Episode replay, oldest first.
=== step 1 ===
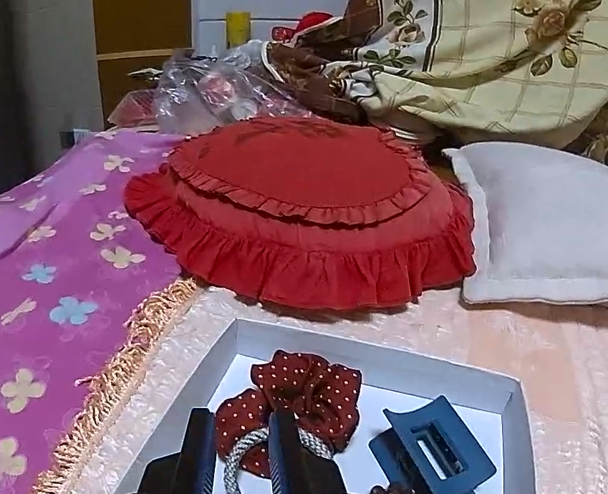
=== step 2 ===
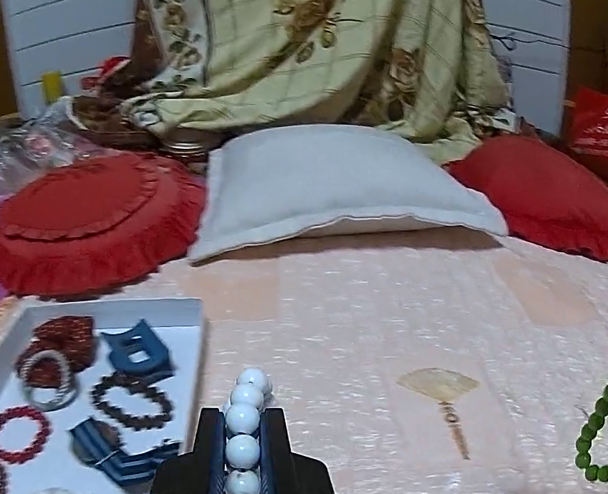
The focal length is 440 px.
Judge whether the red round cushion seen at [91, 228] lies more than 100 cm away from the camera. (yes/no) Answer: No
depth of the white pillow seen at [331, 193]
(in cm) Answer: 56.1 cm
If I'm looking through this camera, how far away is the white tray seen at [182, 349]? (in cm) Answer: 40.5 cm
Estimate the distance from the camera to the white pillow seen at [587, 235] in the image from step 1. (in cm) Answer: 37.9 cm
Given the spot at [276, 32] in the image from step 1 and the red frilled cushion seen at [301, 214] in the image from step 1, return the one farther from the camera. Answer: The spot at [276, 32] in the image from step 1
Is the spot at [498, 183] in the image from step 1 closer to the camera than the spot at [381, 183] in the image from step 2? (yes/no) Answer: Yes
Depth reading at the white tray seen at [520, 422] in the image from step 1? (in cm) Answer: 24.2 cm
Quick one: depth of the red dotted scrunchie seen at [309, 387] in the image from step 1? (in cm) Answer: 25.6 cm
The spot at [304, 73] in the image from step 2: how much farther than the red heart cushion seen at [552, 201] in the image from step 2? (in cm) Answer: 37.6 cm
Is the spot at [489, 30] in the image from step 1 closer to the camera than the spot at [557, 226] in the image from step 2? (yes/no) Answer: No
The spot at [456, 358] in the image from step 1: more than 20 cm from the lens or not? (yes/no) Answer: Yes
